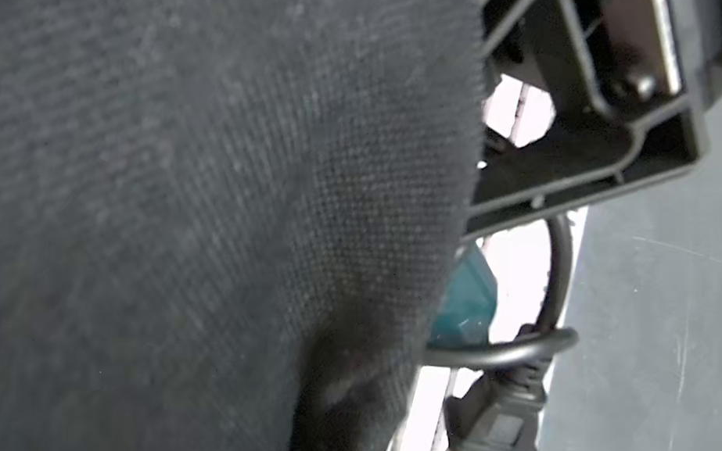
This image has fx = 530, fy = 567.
(1) Point (678, 347) — depth, in millimetres? Number only.
Solution: 471
(2) Checking: how far is point (60, 114) from my camera right now, in millimetres? Number only.
Solution: 50
(3) Is point (663, 97) farther from the camera than point (314, 54), or is it the other way around?
Solution: point (663, 97)
(4) From where the camera stands, is point (587, 291) or point (310, 32) closer?
Solution: point (310, 32)
(5) Could you tell me how far apart point (60, 114) and point (310, 32) really are, in millimetres? Number only.
Solution: 29
(6) Say the depth of point (23, 134). Answer in millimetres. Number only.
Solution: 49
(7) Distance from point (587, 291) to point (678, 347), in millimetres? Number only.
Solution: 112
(8) Calculate the distance from point (314, 54) to point (23, 134). Answer in millimetres. Number only.
Solution: 32
